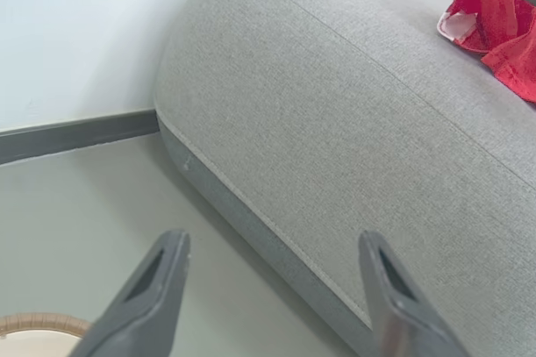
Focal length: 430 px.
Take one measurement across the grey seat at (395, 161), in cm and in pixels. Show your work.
True size ≈ 31.8 cm
Edge pixels: (309, 303), (463, 53)
Size in the image = sqrt((463 - 309)^2 + (303 - 53)^2) = 294 px
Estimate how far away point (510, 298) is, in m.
0.374
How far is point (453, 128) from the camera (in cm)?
38.0
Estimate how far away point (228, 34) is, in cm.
44.8
